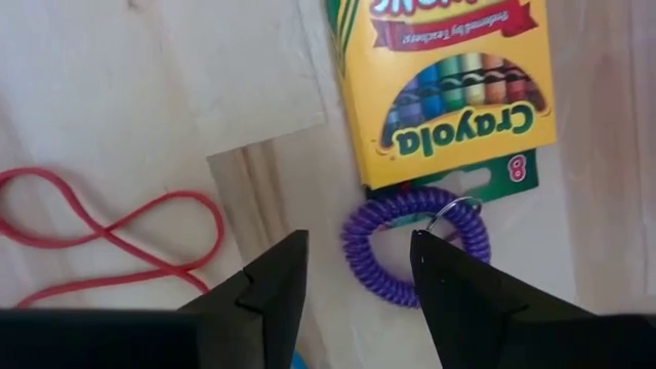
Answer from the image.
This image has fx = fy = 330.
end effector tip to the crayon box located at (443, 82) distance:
6 cm.
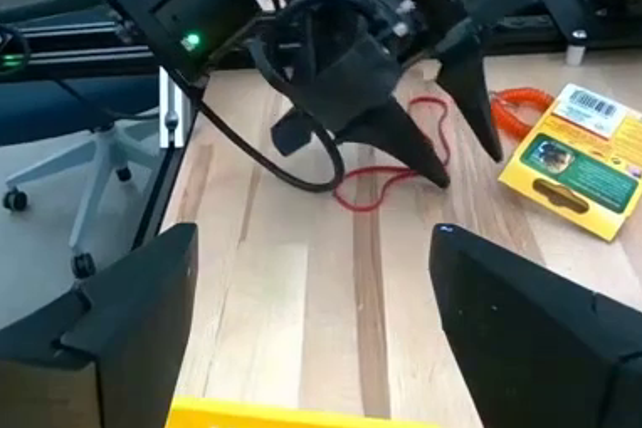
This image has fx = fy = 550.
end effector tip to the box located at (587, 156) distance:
30 cm.
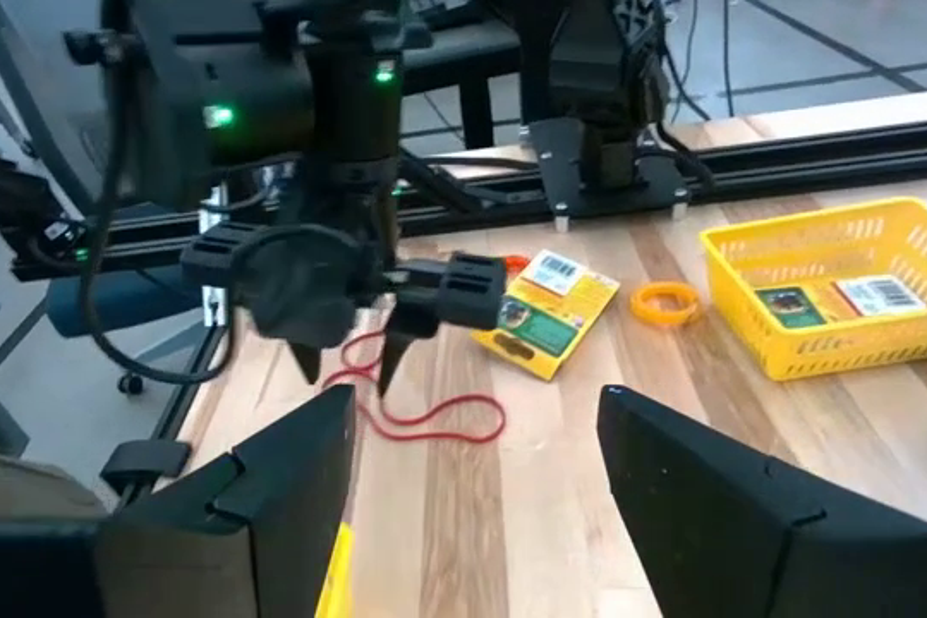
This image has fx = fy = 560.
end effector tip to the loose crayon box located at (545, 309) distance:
32 cm.
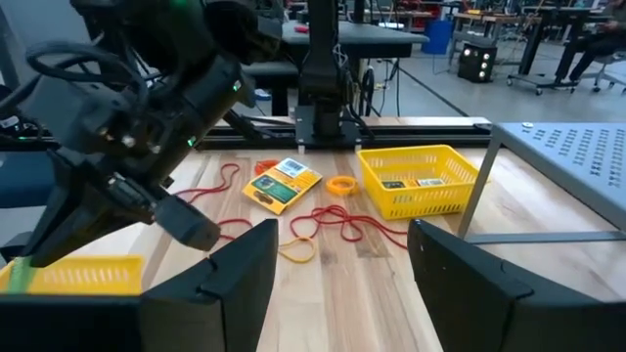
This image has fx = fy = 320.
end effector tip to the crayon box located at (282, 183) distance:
37 cm.
